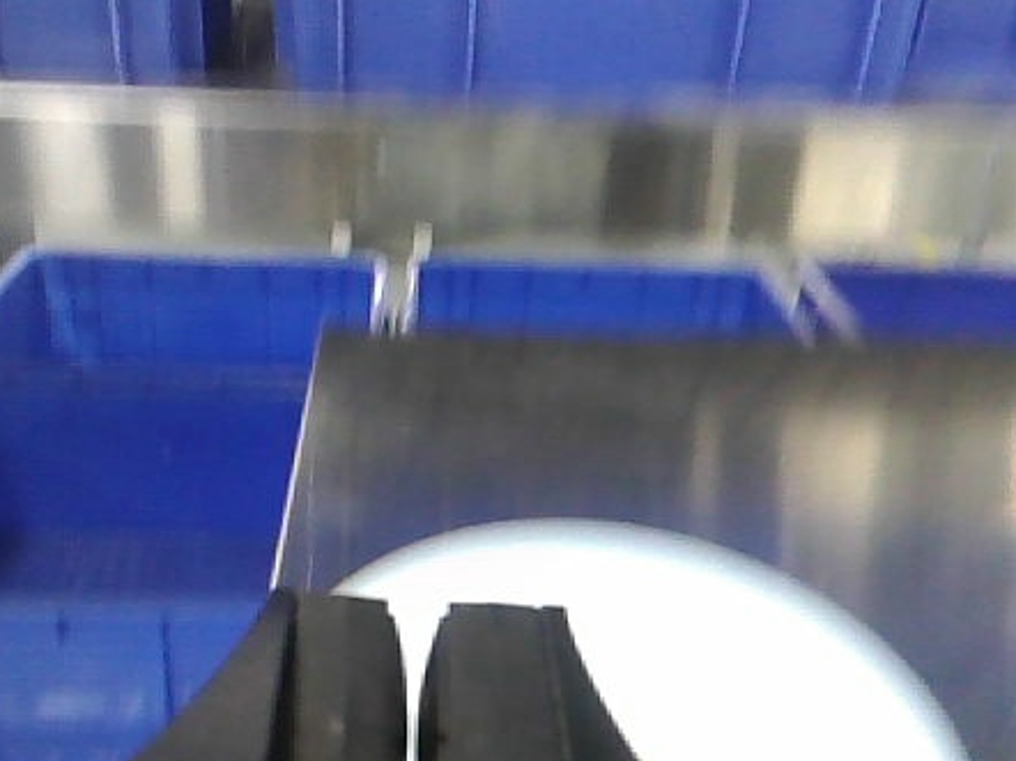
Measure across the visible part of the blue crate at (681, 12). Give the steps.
Real span ≈ 32.6 cm
Opposite edges: (276, 12), (918, 12)
Span in pixels = 918 - 276 = 642 px
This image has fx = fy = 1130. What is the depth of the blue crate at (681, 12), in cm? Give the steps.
Distance = focal length · real span / span in pixels = 1130 · 32.6 / 642 = 57.4 cm
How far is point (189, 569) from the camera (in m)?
1.054
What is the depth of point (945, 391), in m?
0.495
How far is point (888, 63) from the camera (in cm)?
58.2
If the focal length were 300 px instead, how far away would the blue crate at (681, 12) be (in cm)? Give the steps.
Distance = focal length · real span / span in pixels = 300 · 32.6 / 642 = 15.2 cm
